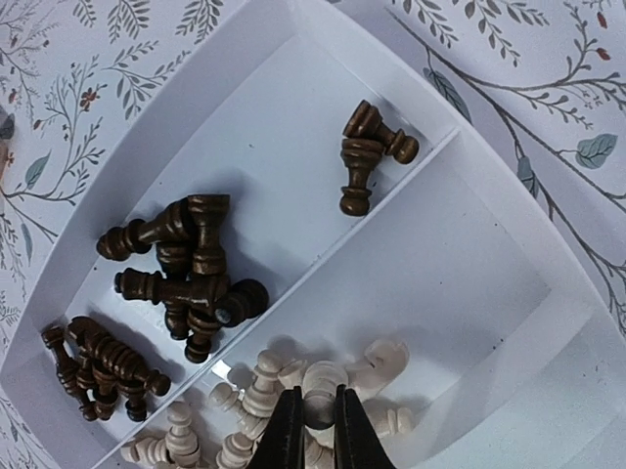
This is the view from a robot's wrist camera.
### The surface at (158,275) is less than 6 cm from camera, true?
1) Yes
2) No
2

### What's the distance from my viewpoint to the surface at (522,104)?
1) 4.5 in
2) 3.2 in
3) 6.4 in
1

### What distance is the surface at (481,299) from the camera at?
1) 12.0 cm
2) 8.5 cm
1

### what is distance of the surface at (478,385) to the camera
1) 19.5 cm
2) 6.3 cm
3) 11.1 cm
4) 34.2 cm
3

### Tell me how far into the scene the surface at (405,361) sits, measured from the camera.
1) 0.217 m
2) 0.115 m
2

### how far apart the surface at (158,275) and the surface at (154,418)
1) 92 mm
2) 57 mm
1

